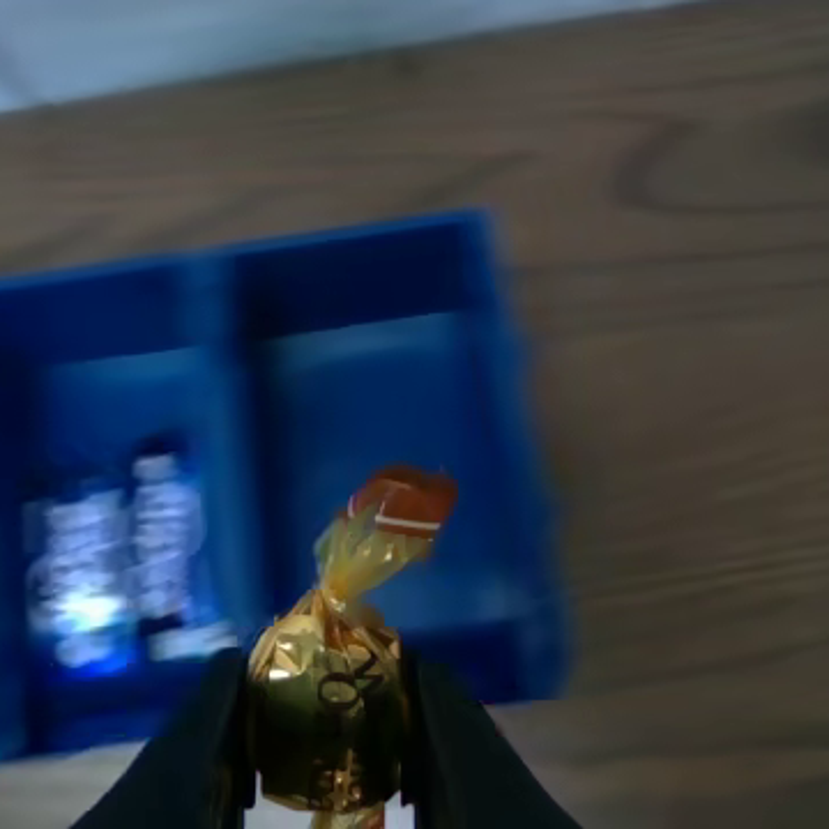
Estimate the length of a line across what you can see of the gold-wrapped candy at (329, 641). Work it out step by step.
Real size ~ 1.5 cm
Endpoints: (268, 629), (399, 655)
Size in the image = sqrt((399 - 268)**2 + (655 - 629)**2) = 134 px
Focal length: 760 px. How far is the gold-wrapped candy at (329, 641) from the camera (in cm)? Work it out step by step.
Depth = focal length * real size / size in the image = 760 * 1.5 / 134 = 8.5 cm
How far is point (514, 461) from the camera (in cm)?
24.7
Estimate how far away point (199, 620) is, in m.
0.29
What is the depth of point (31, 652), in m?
0.28
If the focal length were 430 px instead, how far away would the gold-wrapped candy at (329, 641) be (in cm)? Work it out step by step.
Depth = focal length * real size / size in the image = 430 * 1.5 / 134 = 4.8 cm
